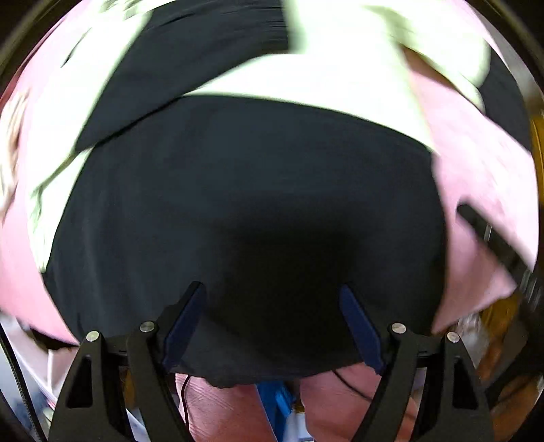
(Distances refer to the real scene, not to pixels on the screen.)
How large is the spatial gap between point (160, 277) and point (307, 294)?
0.106 metres

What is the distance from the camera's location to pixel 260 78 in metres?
0.134

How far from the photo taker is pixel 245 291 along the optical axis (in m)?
0.133

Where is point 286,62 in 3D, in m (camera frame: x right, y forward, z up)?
(0.013, 0.131, 0.139)

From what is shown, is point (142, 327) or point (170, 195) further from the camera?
point (170, 195)

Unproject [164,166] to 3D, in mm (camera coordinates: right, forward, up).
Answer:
(-81, 141, 49)

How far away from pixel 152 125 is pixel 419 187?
0.224 m

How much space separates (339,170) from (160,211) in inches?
5.10

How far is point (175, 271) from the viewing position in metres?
0.137

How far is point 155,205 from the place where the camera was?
0.457ft

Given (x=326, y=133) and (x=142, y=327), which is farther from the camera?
(x=326, y=133)

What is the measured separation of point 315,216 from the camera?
0.428 ft

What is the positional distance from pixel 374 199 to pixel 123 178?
20.0 cm

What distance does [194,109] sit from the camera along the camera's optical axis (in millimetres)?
141

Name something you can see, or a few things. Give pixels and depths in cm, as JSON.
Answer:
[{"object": "jacket", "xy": [258, 190], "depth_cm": 13.3}]

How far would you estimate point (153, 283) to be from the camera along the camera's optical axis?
13.8 cm

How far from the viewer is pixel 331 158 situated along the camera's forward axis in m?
0.131

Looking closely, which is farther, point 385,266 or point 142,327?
point 385,266
